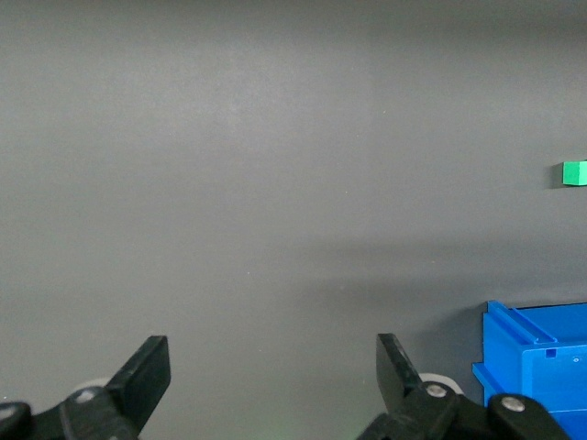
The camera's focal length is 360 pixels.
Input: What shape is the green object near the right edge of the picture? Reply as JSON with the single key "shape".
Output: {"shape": "cube"}
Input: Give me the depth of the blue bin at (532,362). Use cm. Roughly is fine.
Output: About 46 cm
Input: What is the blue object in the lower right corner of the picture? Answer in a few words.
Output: A plastic bin
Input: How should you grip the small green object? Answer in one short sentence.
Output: Centre your fingers over it and close them gently on two opposite sides.
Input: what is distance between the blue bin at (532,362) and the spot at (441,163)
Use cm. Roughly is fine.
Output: About 30 cm
